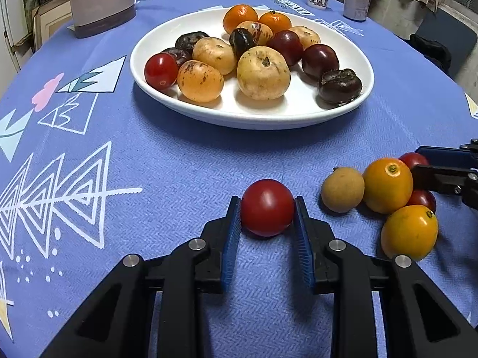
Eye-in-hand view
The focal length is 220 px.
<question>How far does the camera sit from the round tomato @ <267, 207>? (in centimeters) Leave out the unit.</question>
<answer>10.7</answer>
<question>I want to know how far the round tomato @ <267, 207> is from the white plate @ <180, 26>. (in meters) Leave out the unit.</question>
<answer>0.264</answer>
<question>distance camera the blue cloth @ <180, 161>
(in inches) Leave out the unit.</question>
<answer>5.8</answer>
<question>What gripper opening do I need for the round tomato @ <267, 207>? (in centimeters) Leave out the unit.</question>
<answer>2.8</answer>
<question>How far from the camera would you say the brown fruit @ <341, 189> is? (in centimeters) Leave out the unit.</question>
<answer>12.5</answer>
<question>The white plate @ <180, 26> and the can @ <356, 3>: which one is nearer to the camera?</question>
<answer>white plate</answer>
